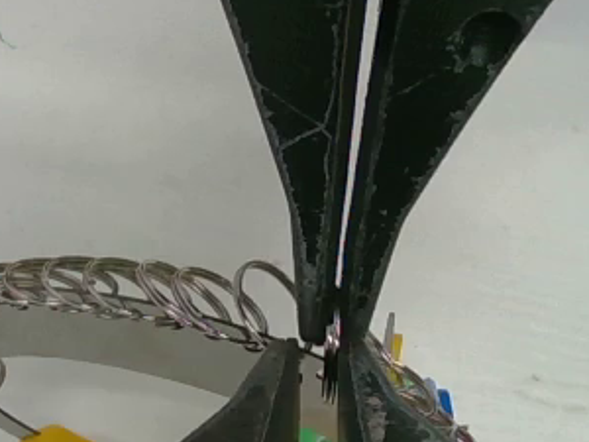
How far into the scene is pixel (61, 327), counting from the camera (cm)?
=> 15.0 centimeters
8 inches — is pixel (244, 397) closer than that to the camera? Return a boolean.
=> true
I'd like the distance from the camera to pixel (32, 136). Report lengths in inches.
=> 12.4 inches
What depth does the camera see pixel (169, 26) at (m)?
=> 0.352 meters
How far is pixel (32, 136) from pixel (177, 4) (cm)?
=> 9.5 centimeters
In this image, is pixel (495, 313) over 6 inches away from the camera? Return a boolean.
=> true
